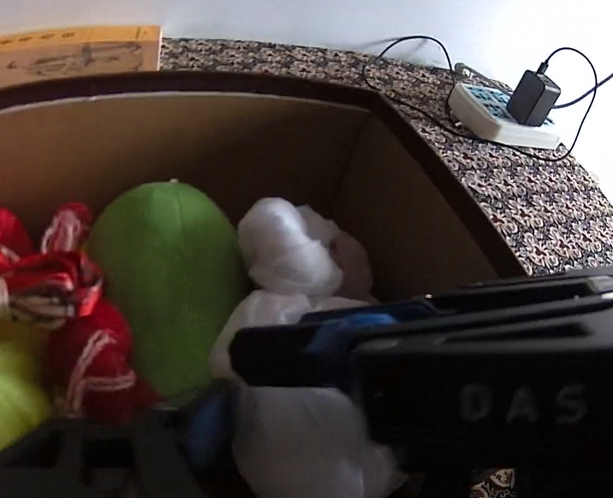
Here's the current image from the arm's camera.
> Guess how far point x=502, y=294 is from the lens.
Approximately 12.8 cm.
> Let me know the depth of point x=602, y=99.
Approximately 77.5 cm.
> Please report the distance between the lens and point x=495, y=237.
Approximately 18.0 cm.
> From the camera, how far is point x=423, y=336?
Approximately 7.8 cm.
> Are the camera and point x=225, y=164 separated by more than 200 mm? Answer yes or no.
Yes.
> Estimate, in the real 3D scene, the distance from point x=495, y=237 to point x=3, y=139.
Approximately 24.6 cm.
